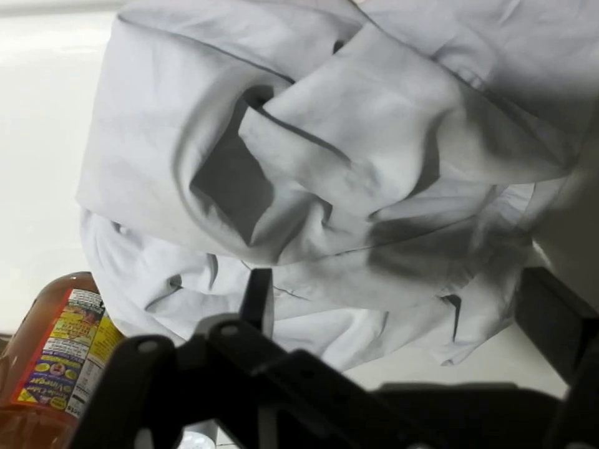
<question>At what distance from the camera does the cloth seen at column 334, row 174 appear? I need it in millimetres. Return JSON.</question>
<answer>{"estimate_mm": 234}</answer>
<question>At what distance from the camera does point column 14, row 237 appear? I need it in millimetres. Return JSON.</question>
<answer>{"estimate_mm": 340}</answer>
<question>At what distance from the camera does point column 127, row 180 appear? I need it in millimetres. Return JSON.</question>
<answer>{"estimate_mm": 233}</answer>
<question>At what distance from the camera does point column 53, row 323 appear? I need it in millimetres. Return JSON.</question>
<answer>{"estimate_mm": 316}</answer>
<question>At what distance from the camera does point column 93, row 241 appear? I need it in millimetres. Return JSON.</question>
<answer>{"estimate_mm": 301}</answer>
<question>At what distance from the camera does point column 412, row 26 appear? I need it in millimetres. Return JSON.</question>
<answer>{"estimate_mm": 245}</answer>
